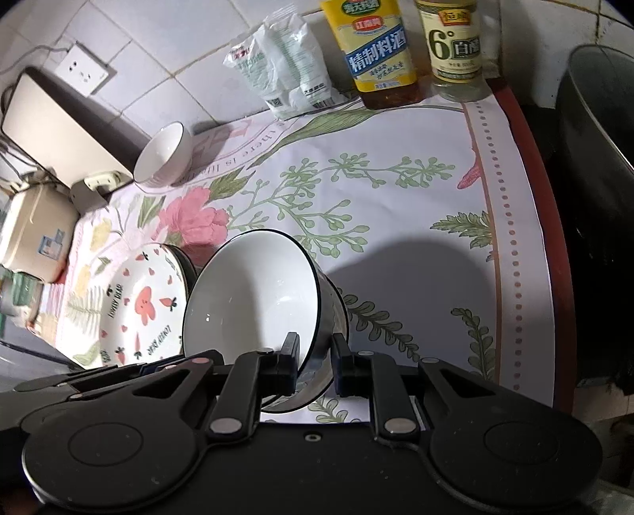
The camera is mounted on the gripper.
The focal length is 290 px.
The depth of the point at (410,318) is 241 mm.
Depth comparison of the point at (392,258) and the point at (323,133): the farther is the point at (323,133).
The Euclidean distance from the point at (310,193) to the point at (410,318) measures 174 mm.
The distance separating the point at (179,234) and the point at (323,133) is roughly 243 mm.
